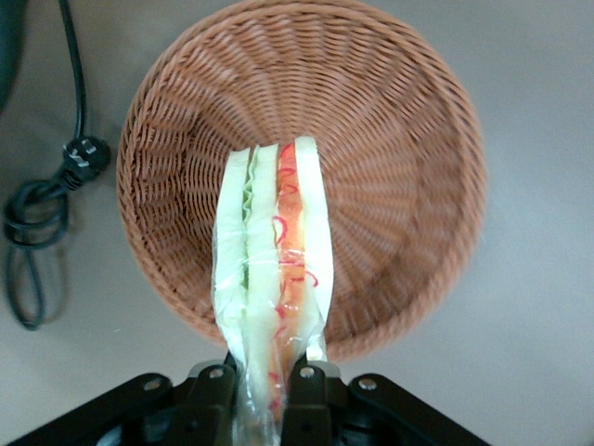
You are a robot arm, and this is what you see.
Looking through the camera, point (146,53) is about 331 millimeters away.
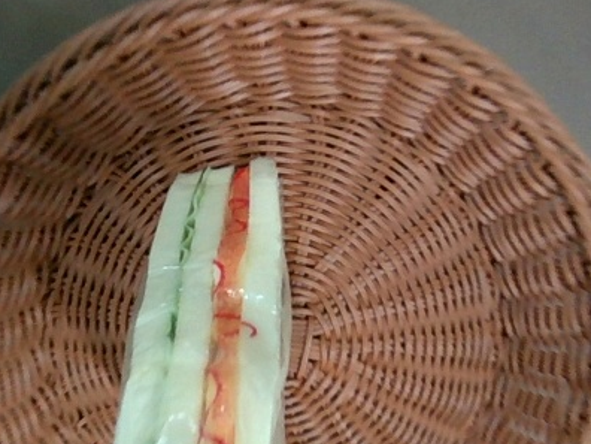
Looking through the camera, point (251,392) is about 179 millimeters away.
